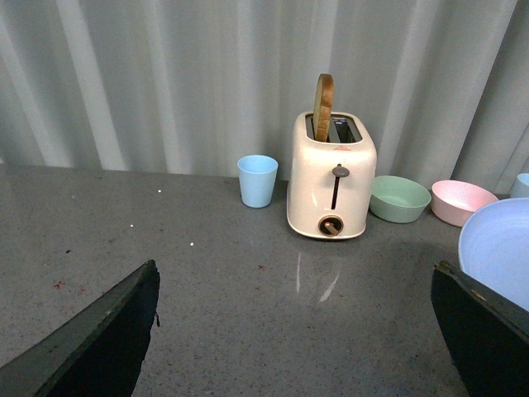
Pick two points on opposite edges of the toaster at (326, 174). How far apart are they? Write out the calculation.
Actual span ≈ 12.5 cm
Opposite edges: (291, 171), (372, 179)
Apparent span = √((372 - 291)² + (179 - 171)²) = 81 px
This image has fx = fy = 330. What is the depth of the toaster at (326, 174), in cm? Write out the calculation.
Depth = focal length · actual span / apparent span = 330 · 12.5 / 81 = 50.9 cm
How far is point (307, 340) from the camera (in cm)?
39.3
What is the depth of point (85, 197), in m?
0.66
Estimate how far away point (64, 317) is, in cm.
41.2
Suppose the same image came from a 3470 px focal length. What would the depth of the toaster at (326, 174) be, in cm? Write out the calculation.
Depth = focal length · actual span / apparent span = 3470 · 12.5 / 81 = 535.5 cm
